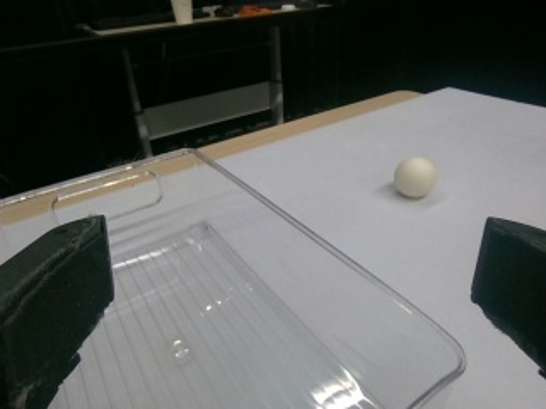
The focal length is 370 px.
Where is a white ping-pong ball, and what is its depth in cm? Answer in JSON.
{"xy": [417, 172], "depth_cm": 35.7}
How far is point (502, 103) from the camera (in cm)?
60.0
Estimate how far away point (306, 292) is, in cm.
25.4
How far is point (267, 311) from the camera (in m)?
0.27
